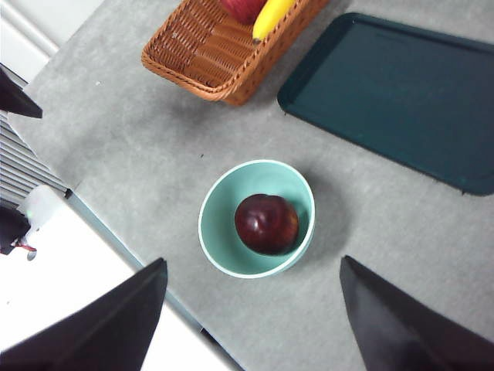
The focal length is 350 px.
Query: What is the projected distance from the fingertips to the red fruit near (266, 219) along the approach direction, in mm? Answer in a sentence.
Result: Depth-wise, along the approach, the red fruit near (266, 219) lies in front of the fingers by 177 millimetres.
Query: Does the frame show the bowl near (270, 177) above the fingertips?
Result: Yes.
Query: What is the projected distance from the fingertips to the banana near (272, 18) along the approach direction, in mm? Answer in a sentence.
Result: Depth-wise, along the approach, the banana near (272, 18) lies in front of the fingers by 383 millimetres.
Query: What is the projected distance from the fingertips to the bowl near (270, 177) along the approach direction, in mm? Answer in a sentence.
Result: Depth-wise, along the approach, the bowl near (270, 177) lies in front of the fingers by 242 millimetres.
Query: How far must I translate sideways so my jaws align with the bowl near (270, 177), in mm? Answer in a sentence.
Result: The lateral move that lines the hand up with the bowl near (270, 177) is 18 millimetres right.
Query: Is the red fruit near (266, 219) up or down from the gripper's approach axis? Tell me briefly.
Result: It's down in the gripper's frame.
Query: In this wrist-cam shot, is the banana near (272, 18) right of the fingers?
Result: Yes
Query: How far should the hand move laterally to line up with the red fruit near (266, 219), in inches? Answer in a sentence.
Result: To be in line with the red fruit near (266, 219), the fingertips should slide 0.5 inches right.
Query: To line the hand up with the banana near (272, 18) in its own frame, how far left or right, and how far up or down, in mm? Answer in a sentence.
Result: It's 24 millimetres right and 107 millimetres up in the gripper's frame.
